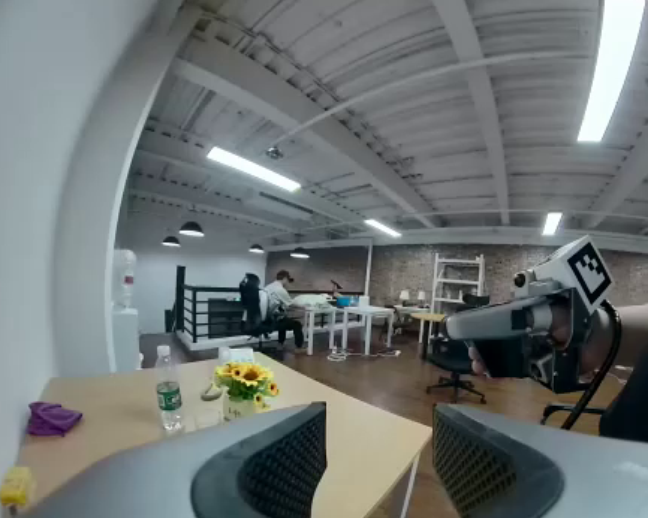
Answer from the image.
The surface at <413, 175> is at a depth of 3.4 meters.
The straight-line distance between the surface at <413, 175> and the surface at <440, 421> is 3.9 meters.
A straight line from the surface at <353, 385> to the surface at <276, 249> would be 4.4 meters long.
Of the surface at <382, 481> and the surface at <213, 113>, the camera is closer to the surface at <382, 481>.
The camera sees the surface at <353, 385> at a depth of 2.4 meters.
